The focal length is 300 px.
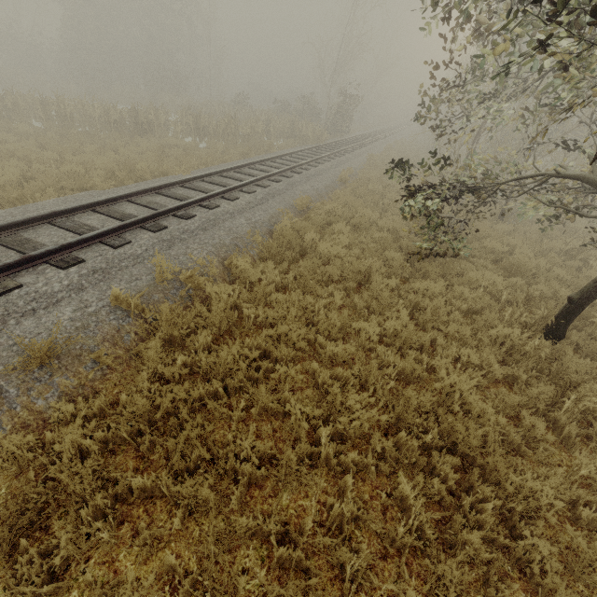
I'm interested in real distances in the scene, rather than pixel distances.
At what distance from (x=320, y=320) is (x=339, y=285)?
1.42m

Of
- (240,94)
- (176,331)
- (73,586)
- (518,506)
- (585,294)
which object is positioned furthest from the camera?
(240,94)

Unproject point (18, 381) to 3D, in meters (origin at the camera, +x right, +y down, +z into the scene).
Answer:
(-3.46, 1.02, 3.68)

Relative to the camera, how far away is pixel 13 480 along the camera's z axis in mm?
3203

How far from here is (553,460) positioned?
4168 mm

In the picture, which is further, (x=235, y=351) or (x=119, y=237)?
(x=119, y=237)

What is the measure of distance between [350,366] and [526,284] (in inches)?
256

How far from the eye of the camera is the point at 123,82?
33.8 meters

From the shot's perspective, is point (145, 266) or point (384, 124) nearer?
point (145, 266)

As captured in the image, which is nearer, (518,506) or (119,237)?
(518,506)

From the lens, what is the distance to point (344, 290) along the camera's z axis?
6.99 meters

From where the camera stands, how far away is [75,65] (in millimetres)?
31000

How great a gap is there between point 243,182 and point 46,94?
34.7 metres

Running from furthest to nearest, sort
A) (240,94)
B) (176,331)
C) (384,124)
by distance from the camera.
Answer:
1. (384,124)
2. (240,94)
3. (176,331)

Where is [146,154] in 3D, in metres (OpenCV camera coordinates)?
(-6.69, -6.36, 13.18)

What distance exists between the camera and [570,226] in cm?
1245

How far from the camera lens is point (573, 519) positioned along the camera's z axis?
355 centimetres

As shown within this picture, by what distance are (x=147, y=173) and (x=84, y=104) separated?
10.7m

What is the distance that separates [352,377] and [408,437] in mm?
1106

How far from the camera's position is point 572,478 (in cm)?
377

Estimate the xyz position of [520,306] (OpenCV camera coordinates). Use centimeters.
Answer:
(462, 16, 620)

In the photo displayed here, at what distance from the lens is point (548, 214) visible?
650 centimetres

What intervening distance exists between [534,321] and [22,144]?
61.7 ft
